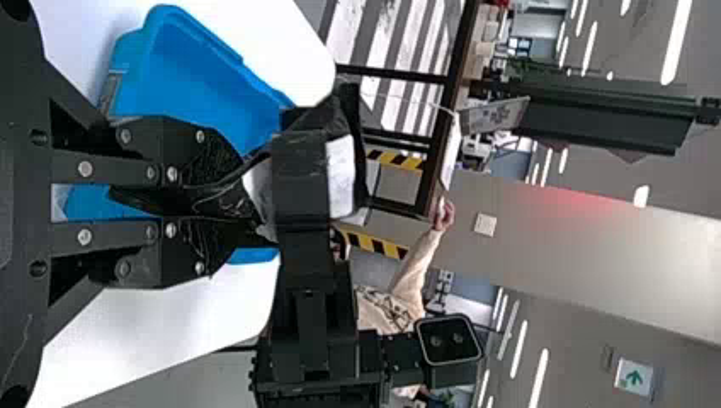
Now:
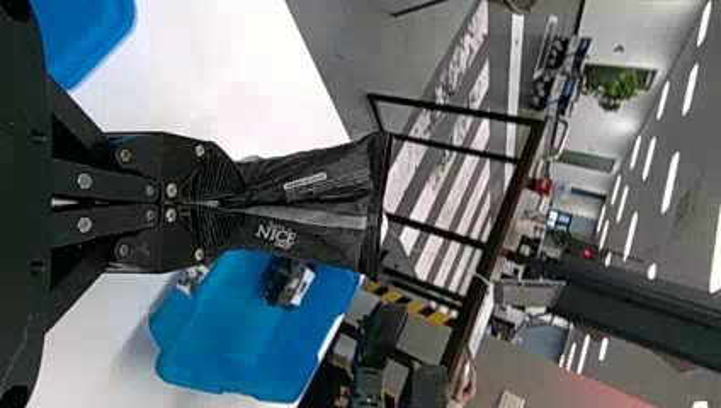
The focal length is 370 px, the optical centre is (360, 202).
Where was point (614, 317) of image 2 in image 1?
[573, 124]
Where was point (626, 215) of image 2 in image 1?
[586, 26]
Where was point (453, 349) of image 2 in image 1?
[426, 187]
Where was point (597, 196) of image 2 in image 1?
[556, 11]
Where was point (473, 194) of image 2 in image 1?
[429, 30]
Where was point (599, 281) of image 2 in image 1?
[559, 91]
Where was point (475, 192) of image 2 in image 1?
[431, 28]
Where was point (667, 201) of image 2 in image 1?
[626, 3]
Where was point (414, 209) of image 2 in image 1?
[369, 57]
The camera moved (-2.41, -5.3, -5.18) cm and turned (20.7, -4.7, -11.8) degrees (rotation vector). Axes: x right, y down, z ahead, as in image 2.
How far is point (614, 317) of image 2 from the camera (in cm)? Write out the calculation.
Same point in image 1: (573, 124)
Lens distortion: small
With the camera's turn undone = (573, 124) rotated by (-20.7, 4.7, 11.8) degrees = (616, 310)
Disparity in y = 310 - 317 = -7 px, too small to triangulate
Estimated depth ≈ 159.0 cm
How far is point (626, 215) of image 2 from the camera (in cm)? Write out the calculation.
Same point in image 1: (586, 26)
Lens distortion: small
With the camera's turn undone = (586, 26) rotated by (-20.7, 4.7, 11.8) degrees = (628, 215)
Disparity in x = 628 - 626 = 2 px, too small to triangulate
Estimated depth ≈ 696.5 cm
